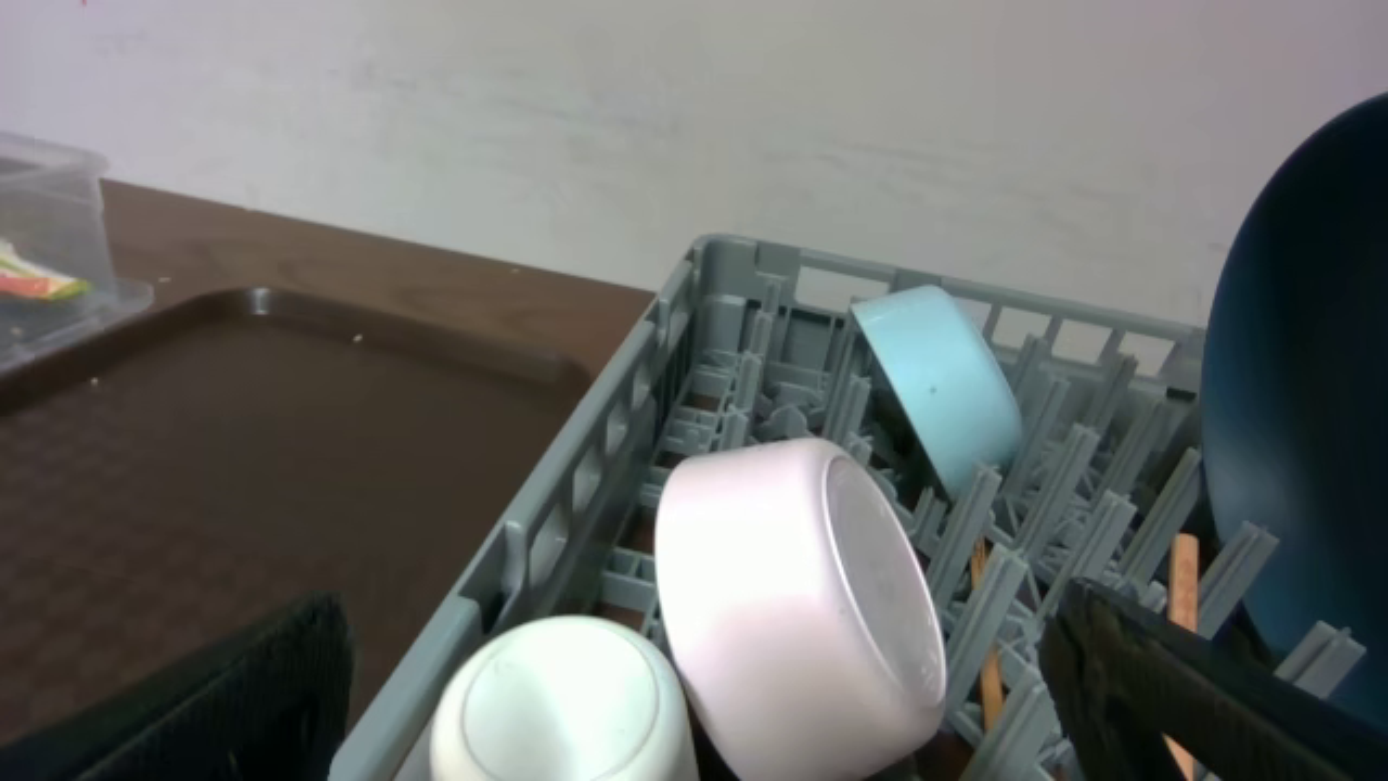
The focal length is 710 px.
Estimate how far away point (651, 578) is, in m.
0.323
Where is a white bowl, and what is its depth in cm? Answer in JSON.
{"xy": [803, 628], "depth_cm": 19.0}
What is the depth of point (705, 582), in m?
0.198
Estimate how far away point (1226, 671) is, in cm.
6.9
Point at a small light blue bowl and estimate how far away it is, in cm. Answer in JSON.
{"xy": [937, 361], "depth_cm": 33.2}
